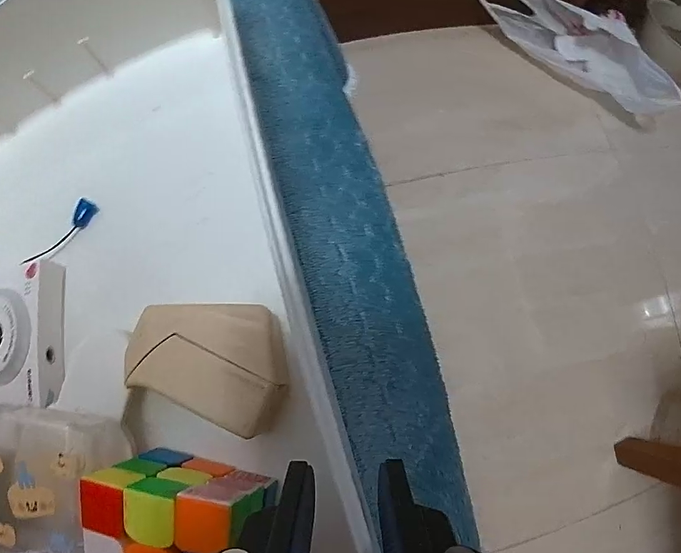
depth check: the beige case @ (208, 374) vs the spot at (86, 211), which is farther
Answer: spot at (86, 211)
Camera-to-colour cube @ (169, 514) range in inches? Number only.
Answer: 4.3
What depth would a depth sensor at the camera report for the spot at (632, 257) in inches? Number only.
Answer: 33.7
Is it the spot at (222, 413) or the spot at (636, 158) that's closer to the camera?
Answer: spot at (222, 413)
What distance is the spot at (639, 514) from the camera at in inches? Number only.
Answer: 28.1
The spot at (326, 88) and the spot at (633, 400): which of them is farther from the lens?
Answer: spot at (633, 400)
